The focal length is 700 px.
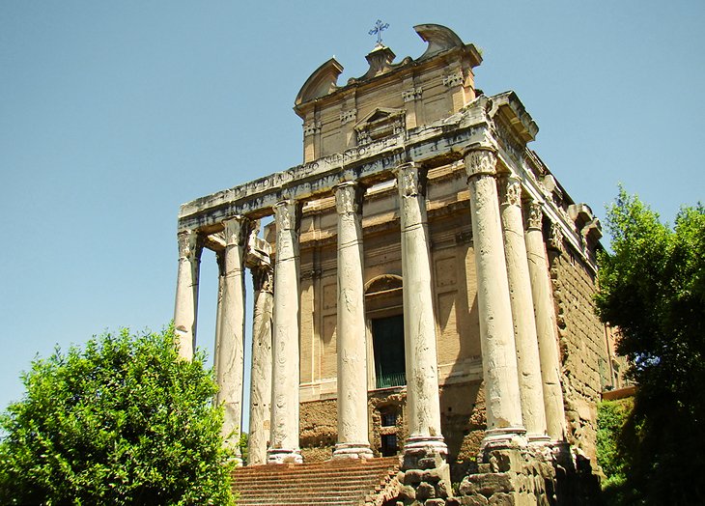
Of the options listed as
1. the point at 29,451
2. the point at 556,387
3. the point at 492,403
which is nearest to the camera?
the point at 29,451

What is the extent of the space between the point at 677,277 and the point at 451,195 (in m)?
8.44

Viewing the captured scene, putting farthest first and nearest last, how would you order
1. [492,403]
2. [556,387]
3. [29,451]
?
[556,387] → [492,403] → [29,451]

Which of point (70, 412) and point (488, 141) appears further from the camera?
point (488, 141)

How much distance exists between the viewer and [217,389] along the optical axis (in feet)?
56.5

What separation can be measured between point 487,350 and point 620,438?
23.8ft

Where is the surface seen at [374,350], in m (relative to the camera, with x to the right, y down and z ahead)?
(0.77, 3.46, 24.94)

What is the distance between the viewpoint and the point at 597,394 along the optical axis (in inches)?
1010

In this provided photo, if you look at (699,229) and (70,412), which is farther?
(699,229)

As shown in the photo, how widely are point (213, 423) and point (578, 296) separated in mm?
15449

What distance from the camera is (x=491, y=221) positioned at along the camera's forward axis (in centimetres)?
1889

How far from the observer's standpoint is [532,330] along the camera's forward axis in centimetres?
1970

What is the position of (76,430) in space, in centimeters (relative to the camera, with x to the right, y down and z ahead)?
(-574, 369, 1456)

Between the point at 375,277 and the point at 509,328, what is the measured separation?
8354 millimetres

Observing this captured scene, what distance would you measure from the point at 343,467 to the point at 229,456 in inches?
131

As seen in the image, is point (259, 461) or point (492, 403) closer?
point (492, 403)

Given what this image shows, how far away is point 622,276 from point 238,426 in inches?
485

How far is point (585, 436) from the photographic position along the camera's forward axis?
75.0 feet

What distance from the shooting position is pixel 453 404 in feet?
73.6

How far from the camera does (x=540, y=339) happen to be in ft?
69.7

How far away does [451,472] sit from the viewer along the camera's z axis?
18125 millimetres

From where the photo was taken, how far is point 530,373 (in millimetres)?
19031

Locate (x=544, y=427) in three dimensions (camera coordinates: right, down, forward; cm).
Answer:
(511, 464, 1864)
